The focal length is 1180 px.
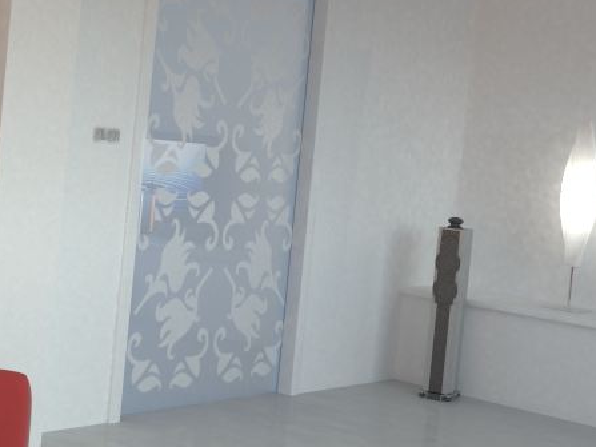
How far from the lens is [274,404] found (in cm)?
706

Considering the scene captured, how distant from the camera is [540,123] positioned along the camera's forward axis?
8.31m

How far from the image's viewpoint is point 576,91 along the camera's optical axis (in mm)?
8146

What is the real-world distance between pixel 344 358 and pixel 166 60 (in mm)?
2509

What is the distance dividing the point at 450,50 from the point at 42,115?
3.85 m

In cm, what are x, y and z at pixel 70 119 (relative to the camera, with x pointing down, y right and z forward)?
(-49, -107, 551)

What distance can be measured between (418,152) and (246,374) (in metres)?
2.09

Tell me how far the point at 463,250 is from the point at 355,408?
50.5 inches

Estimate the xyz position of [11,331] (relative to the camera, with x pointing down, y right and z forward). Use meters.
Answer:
(0.49, -1.31, 5.39)

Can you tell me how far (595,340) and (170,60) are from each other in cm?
316

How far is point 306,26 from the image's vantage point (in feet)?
23.8

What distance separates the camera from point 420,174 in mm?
8293

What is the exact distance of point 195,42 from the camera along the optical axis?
6.52 m

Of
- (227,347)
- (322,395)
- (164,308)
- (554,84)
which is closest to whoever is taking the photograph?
(164,308)

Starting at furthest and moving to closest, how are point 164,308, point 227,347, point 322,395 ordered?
point 322,395
point 227,347
point 164,308

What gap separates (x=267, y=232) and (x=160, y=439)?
66.1 inches

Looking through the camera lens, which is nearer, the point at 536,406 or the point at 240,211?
the point at 240,211

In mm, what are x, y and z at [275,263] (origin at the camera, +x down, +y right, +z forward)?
(245, -142, 7292)

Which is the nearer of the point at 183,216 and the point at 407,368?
the point at 183,216

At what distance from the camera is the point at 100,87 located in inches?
232

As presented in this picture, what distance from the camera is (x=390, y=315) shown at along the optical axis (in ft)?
26.9

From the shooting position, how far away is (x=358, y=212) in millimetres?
7756

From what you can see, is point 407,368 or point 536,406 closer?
point 536,406
